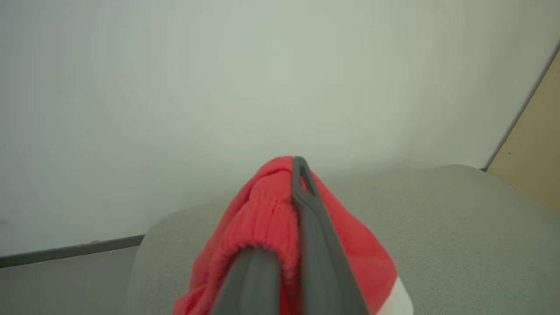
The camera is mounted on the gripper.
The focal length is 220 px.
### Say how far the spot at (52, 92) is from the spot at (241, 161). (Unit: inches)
Roughly 19.1 in in a straight line.

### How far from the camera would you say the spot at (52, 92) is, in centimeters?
Around 48.4 cm.

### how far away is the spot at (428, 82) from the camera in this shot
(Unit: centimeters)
66.9 cm.

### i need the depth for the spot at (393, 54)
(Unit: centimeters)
Approximately 60.1 cm.

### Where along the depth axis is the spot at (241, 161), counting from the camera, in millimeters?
703 mm from the camera.

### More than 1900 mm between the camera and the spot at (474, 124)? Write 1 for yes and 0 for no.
0

